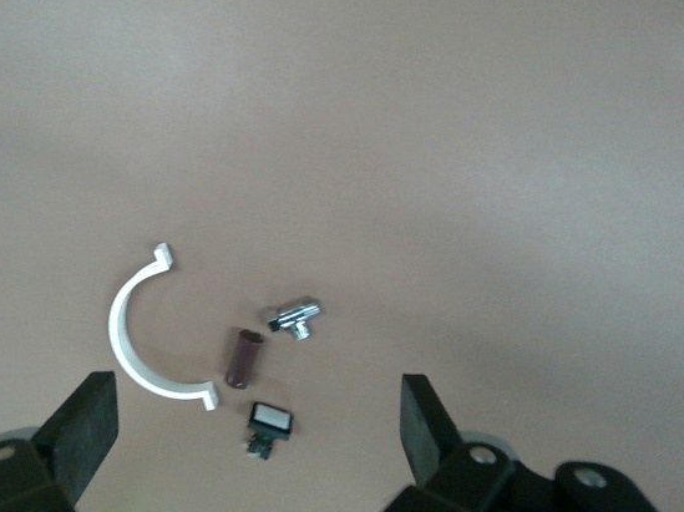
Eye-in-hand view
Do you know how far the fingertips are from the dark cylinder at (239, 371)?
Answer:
15.6 inches.
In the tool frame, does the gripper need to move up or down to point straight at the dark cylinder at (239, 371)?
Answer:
Down.
